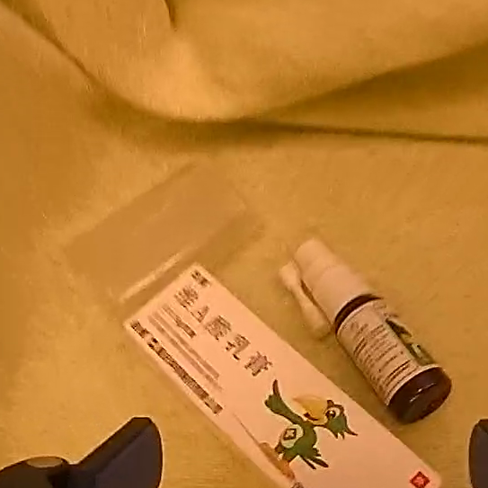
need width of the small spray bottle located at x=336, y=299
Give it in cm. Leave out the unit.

2.2

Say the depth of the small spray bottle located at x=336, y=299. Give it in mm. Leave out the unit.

255

